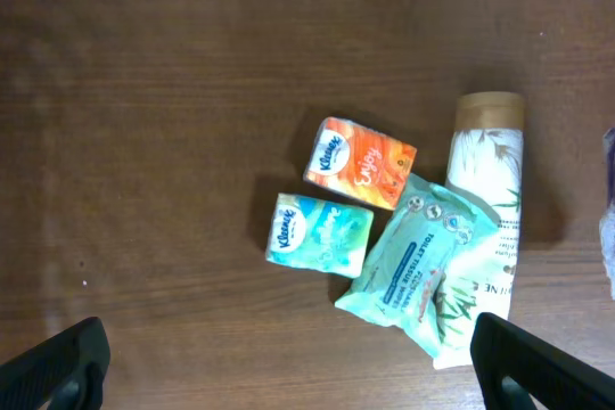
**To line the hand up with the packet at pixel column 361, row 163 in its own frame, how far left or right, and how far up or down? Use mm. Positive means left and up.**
-53, -23

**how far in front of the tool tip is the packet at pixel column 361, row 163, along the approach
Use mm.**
198

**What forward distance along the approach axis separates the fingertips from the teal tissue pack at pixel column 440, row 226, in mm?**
168

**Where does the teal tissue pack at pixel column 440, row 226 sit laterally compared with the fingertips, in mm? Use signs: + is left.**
-109

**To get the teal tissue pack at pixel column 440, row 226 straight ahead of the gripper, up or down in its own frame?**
down

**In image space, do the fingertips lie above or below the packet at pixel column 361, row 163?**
below

